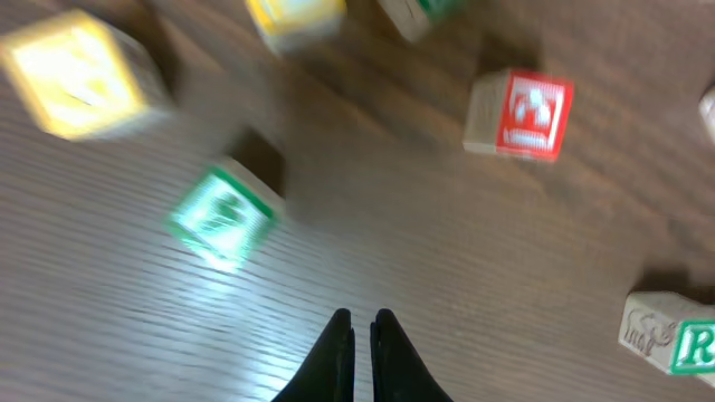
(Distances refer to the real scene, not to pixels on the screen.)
<question>Now find how far point (x=79, y=208) is from point (x=237, y=304).</question>
<answer>7.7cm or so.</answer>
<question>Tell me the distance from the camera to point (x=638, y=204).</question>
<answer>Maybe 19.2cm.</answer>
<question>Order point (x=184, y=217) and point (x=237, y=304) by distance to the camera: which is closest?</question>
<answer>Pretty sure it's point (x=184, y=217).</answer>
<question>what depth is point (x=506, y=209) at</question>
<answer>It's about 18.0cm away.</answer>
<question>From the camera, how far is point (x=474, y=216)?</question>
<answer>17.8cm, roughly.</answer>
<question>I want to know how far point (x=228, y=22) is from the camera.</question>
<answer>That's 14.6cm.</answer>
<question>Work out how far point (x=228, y=22) is from point (x=184, y=217).</question>
<answer>Straight line: 8.0cm.</answer>
